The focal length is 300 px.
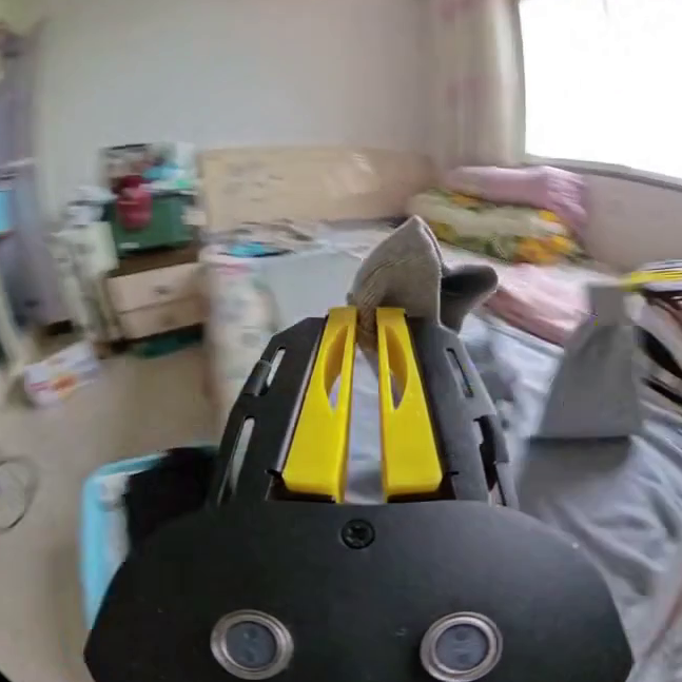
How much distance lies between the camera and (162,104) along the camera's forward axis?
1.704 metres

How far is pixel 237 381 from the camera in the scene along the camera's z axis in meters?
0.729

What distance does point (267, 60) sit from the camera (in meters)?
1.822

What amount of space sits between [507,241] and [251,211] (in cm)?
200.0

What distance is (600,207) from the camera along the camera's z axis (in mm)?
1518

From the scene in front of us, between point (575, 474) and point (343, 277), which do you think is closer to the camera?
point (575, 474)

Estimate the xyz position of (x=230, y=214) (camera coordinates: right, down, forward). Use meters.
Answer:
(-0.936, -1.017, 2.210)

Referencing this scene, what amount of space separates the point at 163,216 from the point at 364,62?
94.88 inches

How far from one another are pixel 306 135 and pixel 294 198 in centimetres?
63.1

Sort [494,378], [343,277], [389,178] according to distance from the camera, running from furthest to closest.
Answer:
[389,178], [343,277], [494,378]

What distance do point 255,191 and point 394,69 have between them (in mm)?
2011

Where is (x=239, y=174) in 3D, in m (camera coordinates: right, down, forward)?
(-0.876, -1.359, 2.143)

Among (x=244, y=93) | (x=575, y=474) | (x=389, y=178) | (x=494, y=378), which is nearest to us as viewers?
(x=575, y=474)

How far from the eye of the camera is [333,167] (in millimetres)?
2428

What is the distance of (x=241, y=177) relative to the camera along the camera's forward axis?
2156 millimetres

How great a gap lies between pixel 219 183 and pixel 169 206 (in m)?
0.540

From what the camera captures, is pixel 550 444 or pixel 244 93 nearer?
pixel 550 444

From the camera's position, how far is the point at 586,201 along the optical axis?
1595 millimetres

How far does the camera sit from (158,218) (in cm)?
174.4

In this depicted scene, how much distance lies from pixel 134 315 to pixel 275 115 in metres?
2.020

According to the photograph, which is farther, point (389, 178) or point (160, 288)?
point (389, 178)

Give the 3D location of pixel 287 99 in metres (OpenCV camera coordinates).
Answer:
(-0.532, -2.126, 2.059)

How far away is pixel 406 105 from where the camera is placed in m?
2.435
